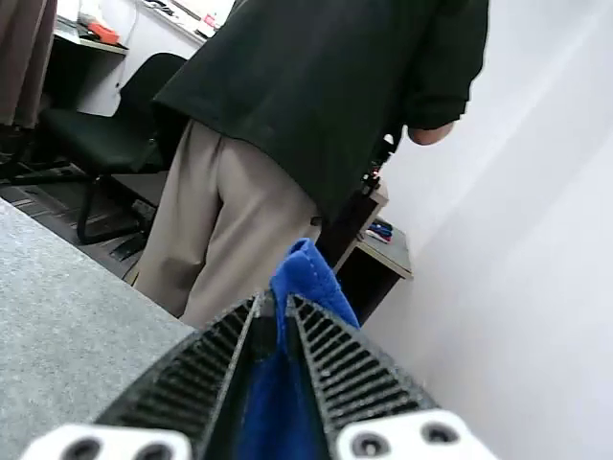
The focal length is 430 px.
Q: Is the gap between the camera and the point at column 407, row 332 smaller than 40 inches?
A: No.
Q: Is it the case that the point at column 93, row 57 lies farther from the camera than the point at column 579, row 68?
A: Yes.
Q: Camera-to-point at column 190, row 199 range? Use inches.
A: About 30.2 inches.
